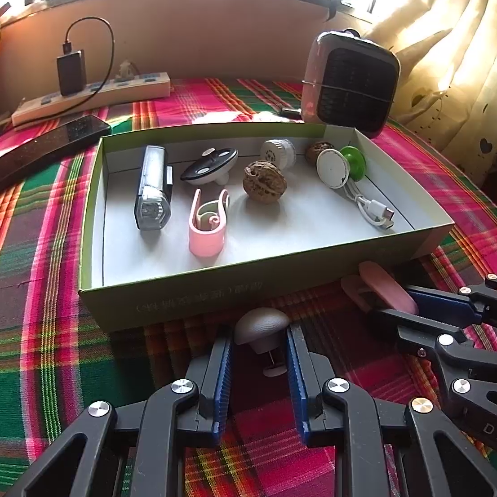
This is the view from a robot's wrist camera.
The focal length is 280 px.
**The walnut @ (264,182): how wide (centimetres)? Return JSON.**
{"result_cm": 2.8}

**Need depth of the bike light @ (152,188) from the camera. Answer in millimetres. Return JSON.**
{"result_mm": 150}

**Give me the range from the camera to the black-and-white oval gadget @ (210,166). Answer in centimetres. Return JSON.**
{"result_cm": 18.4}

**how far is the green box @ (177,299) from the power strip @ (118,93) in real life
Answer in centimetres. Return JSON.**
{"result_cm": 35.5}

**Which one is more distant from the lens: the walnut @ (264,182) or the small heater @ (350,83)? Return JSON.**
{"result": "small heater"}

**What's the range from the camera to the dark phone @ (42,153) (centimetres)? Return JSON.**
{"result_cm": 19.6}

